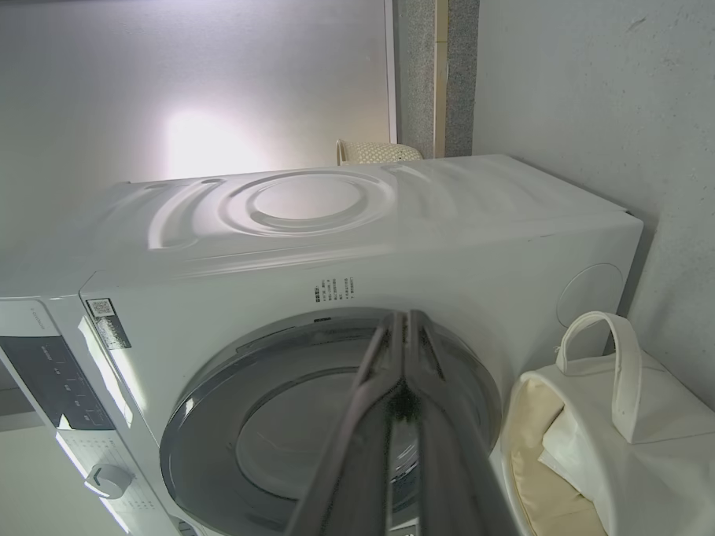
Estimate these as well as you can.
1. how far past the spot at pixel <643, 22> is the spot at pixel <62, 506>, depth-wise
Looks like 101.3 centimetres.
2. camera to the spot at pixel <377, 80> distance pls
The depth is 125.1 centimetres.
3. What distance separates the spot at pixel <520, 119> from the spot at pixel <377, 80>?
Close to 59.5 centimetres.
4. Is it more than 100 centimetres from the camera to the spot at pixel <609, 53>?
no
5. How far away from the viewer does the spot at pixel <141, 317> sit?
About 44.9 centimetres.
6. Estimate depth: the spot at pixel <520, 119>.
Maybe 82.0 centimetres.
